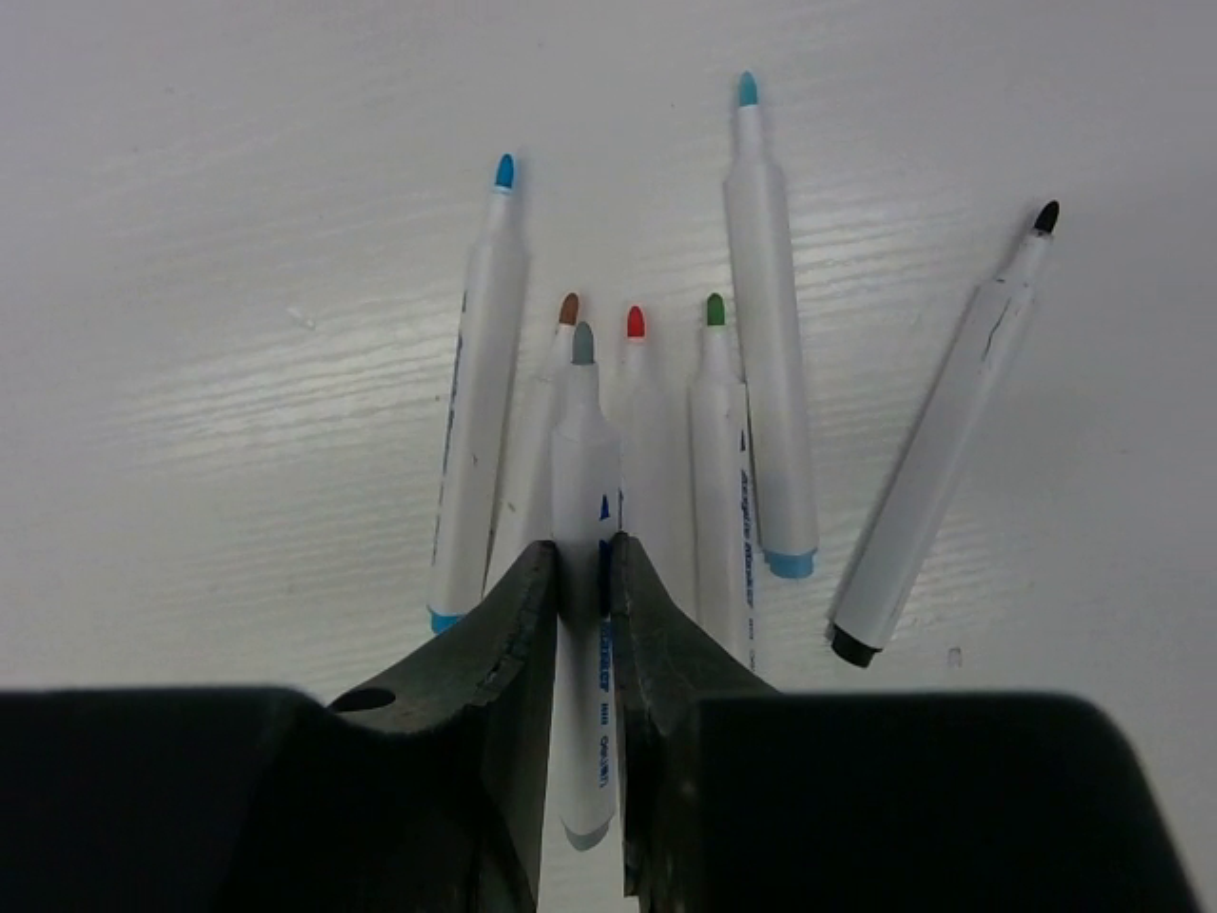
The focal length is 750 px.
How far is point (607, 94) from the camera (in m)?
0.167
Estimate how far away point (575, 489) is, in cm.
13.8
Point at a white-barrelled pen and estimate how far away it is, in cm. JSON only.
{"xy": [871, 594], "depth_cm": 17.6}
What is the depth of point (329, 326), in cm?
17.8
